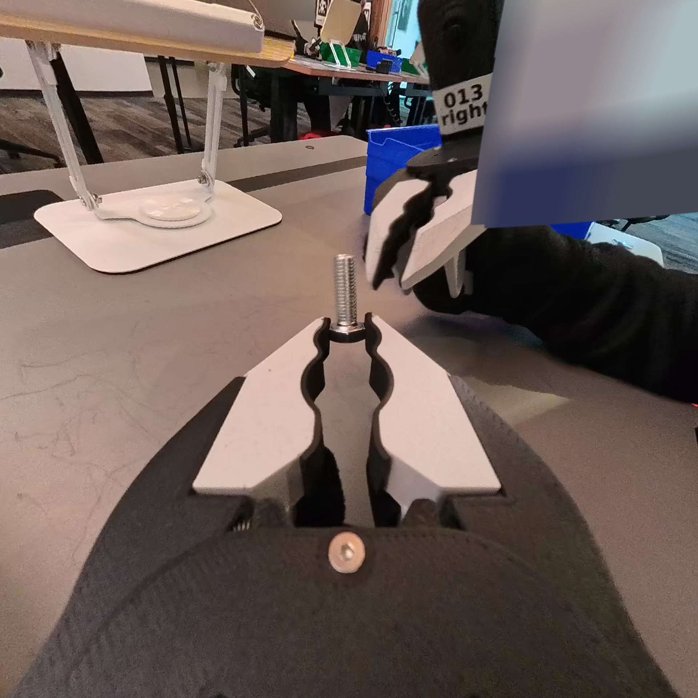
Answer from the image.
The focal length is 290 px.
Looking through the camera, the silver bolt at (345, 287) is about 12.7 cm away.
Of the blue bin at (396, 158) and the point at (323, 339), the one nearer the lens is the point at (323, 339).
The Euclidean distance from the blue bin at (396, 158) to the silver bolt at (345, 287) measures 32.5 cm.
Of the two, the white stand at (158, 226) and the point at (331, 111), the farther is the point at (331, 111).
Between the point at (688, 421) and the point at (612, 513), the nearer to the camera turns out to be the point at (612, 513).
